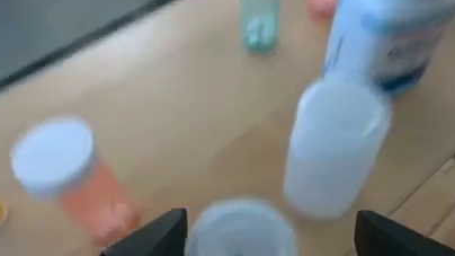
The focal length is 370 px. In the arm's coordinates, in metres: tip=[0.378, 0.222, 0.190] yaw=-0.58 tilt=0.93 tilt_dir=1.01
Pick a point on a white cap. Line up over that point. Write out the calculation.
White cap: at (68, 178)
Where the gripper would land: (279, 227)
Offset right in the image ≈ -0.066 m
Offset up in the image ≈ 0.014 m
Image right, in the arm's axes = (cos(yaw), sin(yaw)) = (cos(-0.58), sin(-0.58)) = (0.836, -0.548)
Image up, in the arm's axes = (-sin(yaw), cos(yaw)) = (0.548, 0.836)
Move = offset right · image right + offset up · image up = -0.066 · (0.836, -0.548) + 0.014 · (0.548, 0.836) = (-0.048, 0.048) m
Target = tip + move = (0.378, 0.222) + (-0.048, 0.048) = (0.330, 0.270) m
Distance to move = √((-0.048)² + 0.048²) = 0.068 m
Lined up before moving (within 0.02 m)? 0.068 ≥ 0.02, so no
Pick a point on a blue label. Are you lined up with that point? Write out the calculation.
Blue label: at (401, 15)
Where the gripper would land: (279, 227)
Offset right in the image ≈ 0.056 m
Offset up in the image ≈ 0.091 m
Image right, in the arm's axes = (cos(yaw), sin(yaw)) = (cos(-0.58), sin(-0.58)) = (0.836, -0.548)
Image up, in the arm's axes = (-sin(yaw), cos(yaw)) = (0.548, 0.836)
Move = offset right · image right + offset up · image up = 0.056 · (0.836, -0.548) + 0.091 · (0.548, 0.836) = (0.097, 0.045) m
Target = tip + move = (0.378, 0.222) + (0.097, 0.045) = (0.475, 0.267) m
Distance to move = √(0.097² + 0.045²) = 0.107 m
Lined up (within 0.02 m)? 0.107 ≥ 0.02, so no
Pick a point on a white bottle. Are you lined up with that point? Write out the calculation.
White bottle: at (335, 146)
Where the gripper would land: (279, 227)
Offset right in the image ≈ 0.020 m
Offset up in the image ≈ 0.028 m
Image right, in the arm's axes = (cos(yaw), sin(yaw)) = (cos(-0.58), sin(-0.58)) = (0.836, -0.548)
Image up, in the arm's axes = (-sin(yaw), cos(yaw)) = (0.548, 0.836)
Move = offset right · image right + offset up · image up = 0.020 · (0.836, -0.548) + 0.028 · (0.548, 0.836) = (0.032, 0.012) m
Target = tip + move = (0.378, 0.222) + (0.032, 0.012) = (0.410, 0.234) m
Distance to move = √(0.032² + 0.012²) = 0.034 m
Lined up (within 0.02 m)? 0.034 ≥ 0.02, so no
